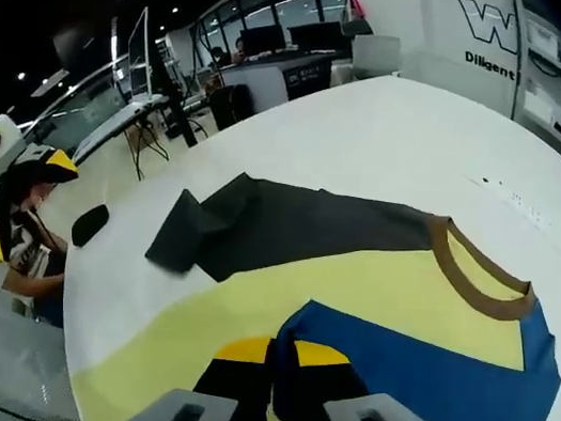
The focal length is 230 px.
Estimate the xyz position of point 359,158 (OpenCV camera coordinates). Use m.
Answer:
(0.109, -0.074, 0.294)

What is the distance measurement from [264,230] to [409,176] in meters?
0.193

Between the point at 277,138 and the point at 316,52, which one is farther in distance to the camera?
the point at 316,52

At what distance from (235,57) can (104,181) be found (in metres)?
2.516

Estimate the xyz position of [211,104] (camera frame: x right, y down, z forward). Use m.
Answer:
(-0.763, -1.222, 2.263)

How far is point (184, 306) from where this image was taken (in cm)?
16.7

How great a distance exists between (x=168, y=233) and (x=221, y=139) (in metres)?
0.269

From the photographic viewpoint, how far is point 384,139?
1.072ft

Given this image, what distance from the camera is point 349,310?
14.8cm

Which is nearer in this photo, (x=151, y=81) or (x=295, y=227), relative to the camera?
(x=295, y=227)

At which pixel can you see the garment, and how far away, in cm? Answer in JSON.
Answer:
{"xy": [345, 291], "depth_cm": 16.0}

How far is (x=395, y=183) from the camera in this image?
24.5cm

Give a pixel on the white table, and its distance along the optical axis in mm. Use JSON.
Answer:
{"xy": [377, 139], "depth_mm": 329}

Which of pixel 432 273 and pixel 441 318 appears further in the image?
pixel 432 273

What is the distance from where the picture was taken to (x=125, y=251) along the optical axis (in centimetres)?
25.0

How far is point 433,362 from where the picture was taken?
10.1 centimetres

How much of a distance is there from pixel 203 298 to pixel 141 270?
0.370 ft

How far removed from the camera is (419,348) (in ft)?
0.367

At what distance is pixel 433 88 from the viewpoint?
23.71 inches
